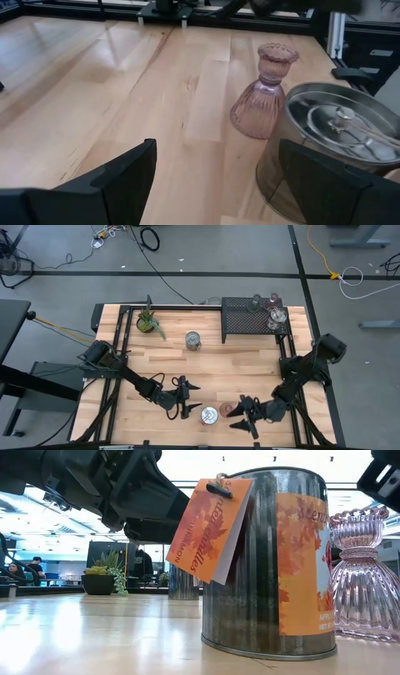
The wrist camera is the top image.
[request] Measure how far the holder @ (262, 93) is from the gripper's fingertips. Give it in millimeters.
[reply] 131
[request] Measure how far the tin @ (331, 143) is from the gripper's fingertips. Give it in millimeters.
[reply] 71
